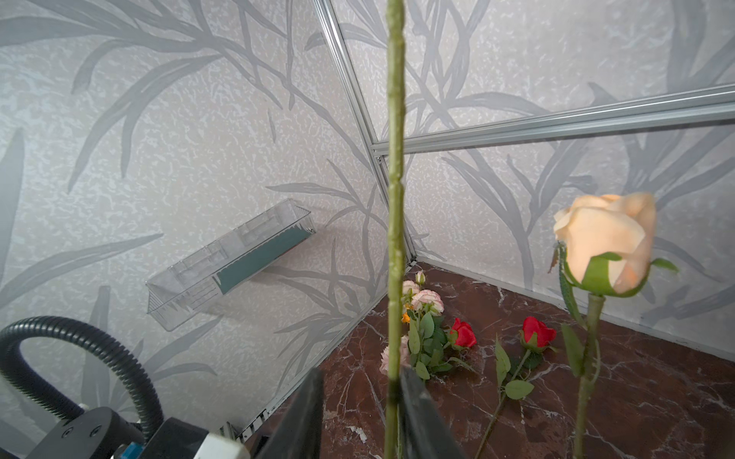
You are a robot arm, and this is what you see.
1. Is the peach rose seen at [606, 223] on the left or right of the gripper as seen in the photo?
right
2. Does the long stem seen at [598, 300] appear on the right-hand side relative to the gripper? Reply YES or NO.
YES
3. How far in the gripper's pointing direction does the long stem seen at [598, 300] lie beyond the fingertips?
~2.4 in
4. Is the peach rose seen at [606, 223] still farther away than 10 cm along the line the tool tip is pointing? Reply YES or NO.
NO
